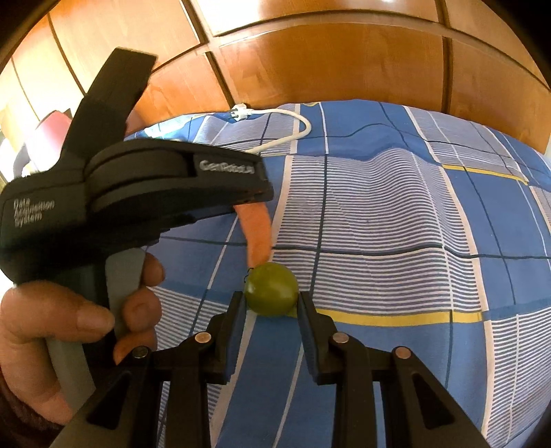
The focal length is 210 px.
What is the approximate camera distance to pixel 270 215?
0.584 feet

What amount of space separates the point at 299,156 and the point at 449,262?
0.551 feet

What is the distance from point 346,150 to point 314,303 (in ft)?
0.54

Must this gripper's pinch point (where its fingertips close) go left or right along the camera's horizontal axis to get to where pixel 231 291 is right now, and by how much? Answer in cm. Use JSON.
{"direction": "left", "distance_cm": 3.0}

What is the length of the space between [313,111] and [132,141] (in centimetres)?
28.8

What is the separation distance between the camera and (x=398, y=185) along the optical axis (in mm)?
154

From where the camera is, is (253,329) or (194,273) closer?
(253,329)

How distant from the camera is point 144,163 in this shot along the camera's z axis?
2.10 inches

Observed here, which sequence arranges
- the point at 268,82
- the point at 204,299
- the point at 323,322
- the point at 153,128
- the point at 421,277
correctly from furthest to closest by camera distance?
the point at 153,128 > the point at 268,82 > the point at 204,299 > the point at 421,277 > the point at 323,322

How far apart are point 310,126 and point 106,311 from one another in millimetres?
279

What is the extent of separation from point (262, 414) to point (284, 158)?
0.22m

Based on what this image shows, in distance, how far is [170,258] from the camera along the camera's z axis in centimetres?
18.3

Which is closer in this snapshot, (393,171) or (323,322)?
(323,322)

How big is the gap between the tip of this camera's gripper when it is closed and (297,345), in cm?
3.3

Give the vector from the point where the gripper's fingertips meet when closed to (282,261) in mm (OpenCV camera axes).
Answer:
(8, -22, 24)

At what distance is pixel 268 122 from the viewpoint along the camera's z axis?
0.27 m

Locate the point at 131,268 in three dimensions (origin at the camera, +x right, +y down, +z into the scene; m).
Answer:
(-0.063, 0.013, 0.081)

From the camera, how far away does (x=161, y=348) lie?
13.2 centimetres

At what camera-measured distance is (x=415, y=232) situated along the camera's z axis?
0.13 metres

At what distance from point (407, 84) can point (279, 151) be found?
259 millimetres

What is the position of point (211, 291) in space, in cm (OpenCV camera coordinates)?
(-4.5, 3.8, 15.4)

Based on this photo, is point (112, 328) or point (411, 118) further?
point (411, 118)

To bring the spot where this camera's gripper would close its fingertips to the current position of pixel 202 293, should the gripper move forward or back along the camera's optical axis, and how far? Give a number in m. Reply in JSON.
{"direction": "forward", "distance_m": 0.025}

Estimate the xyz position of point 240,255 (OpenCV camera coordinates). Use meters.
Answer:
(-0.024, 0.012, 0.166)

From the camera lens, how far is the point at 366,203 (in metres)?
0.16

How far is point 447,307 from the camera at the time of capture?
93mm

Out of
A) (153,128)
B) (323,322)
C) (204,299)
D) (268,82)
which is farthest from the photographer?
(153,128)
